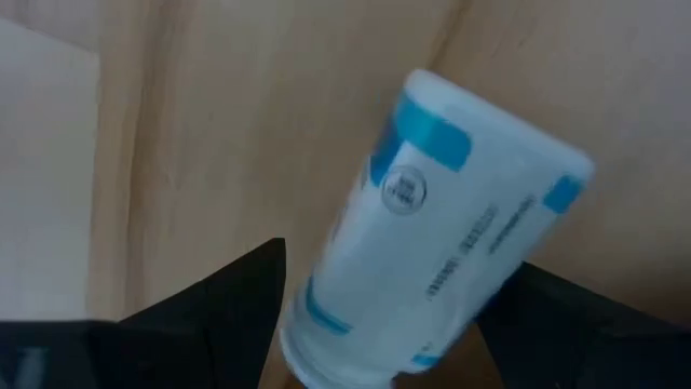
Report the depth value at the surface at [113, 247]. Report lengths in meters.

0.13 meters

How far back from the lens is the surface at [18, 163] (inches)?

5 inches

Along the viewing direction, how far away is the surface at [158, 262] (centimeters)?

14 centimeters

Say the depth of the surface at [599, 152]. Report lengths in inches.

4 inches

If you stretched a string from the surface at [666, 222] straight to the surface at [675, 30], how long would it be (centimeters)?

6 centimeters

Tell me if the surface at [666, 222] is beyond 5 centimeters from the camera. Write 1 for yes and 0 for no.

1

